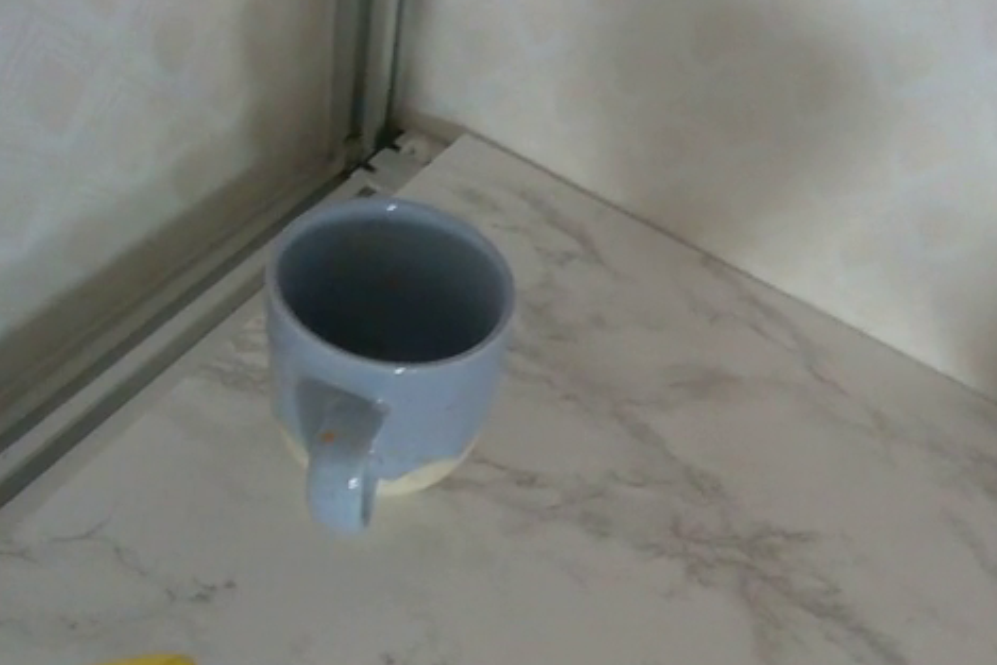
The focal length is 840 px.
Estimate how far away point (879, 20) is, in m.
0.41
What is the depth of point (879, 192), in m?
0.46
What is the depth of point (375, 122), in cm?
53.0
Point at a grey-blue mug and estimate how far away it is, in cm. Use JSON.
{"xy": [390, 294], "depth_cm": 33.7}
